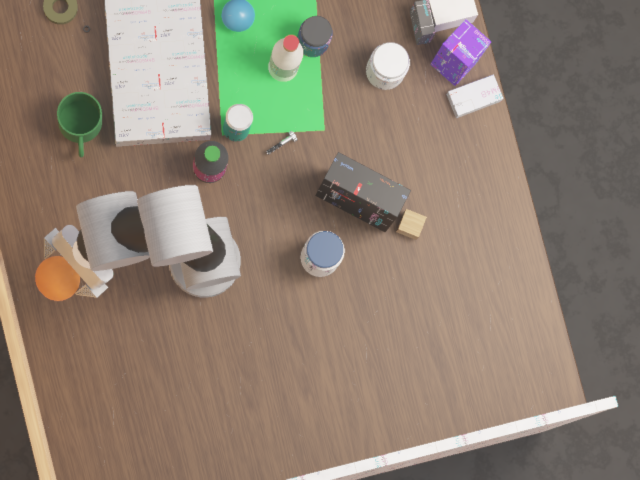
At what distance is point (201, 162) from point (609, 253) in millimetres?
1207

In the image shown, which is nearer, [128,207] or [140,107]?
[128,207]

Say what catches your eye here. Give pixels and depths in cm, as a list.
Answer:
- bottle (285, 58): 481.7 cm
- box (460, 52): 482.1 cm

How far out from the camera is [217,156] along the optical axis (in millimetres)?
4789

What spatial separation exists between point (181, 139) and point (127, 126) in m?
0.113

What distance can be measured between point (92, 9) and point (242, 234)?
1.785 ft

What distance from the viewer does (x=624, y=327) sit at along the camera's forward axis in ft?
18.366

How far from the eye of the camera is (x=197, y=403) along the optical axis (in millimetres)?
4882

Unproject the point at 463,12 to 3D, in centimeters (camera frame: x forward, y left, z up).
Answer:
(495.7, -28.7, 45.5)

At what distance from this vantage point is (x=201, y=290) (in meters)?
4.878

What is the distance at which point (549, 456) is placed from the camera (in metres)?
5.545

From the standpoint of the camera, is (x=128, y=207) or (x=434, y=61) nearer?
(x=128, y=207)

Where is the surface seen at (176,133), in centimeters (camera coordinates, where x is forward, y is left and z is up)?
(489.2, 28.3, 21.0)

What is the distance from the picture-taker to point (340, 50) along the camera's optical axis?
16.406 feet

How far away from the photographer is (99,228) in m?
4.329

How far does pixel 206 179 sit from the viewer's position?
16.077ft

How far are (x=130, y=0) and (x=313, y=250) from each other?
625mm
